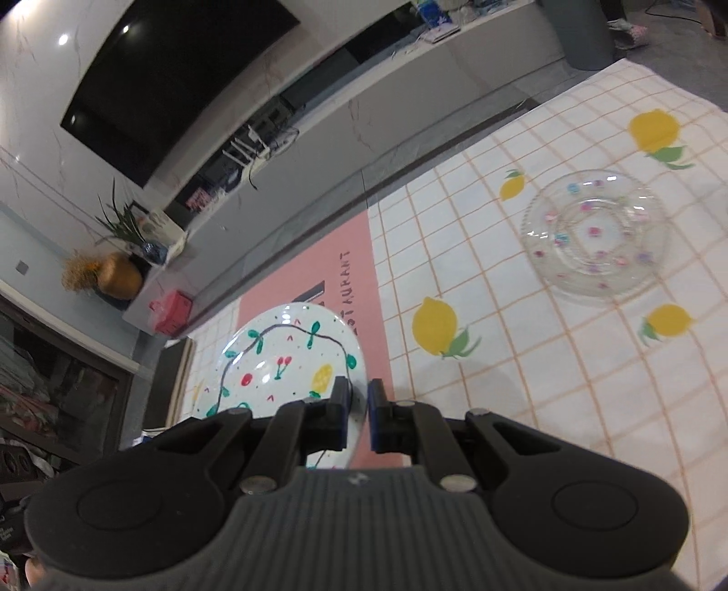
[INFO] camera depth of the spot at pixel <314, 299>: 47.1 centimeters
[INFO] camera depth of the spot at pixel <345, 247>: 48.8 centimeters
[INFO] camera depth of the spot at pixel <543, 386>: 23.4 centimeters
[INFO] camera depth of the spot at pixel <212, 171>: 164.4 centimeters
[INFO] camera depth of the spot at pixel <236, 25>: 98.4 centimeters
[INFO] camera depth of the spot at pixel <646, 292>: 20.4 centimeters
